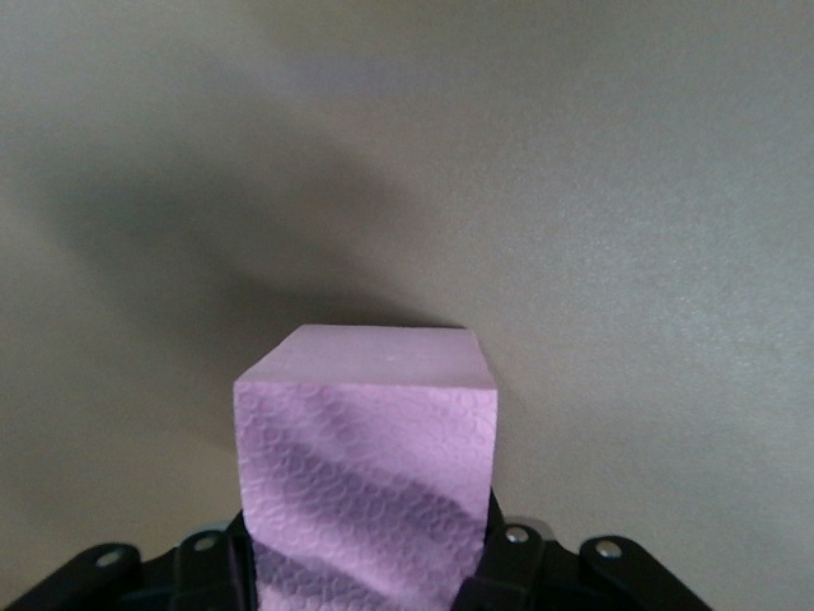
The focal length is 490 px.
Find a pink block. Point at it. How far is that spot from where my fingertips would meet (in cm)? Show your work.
Where the fingertips would meet: at (377, 486), depth ~ 16.4 cm
Pink block: at (365, 423), depth ~ 11.5 cm
Forward = object depth - fingertip depth = 11.5 - 16.4 = -4.9 cm
Right of the fingertips ~ 0.1 cm
Down from the fingertips ~ -3.3 cm
Distance = sqrt(forward**2 + right**2 + down**2) = sqrt((-4.9)**2 + 0.1**2 + (-3.3)**2) = 5.9 cm
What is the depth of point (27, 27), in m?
0.179
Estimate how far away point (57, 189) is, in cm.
18.6
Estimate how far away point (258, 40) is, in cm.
17.0
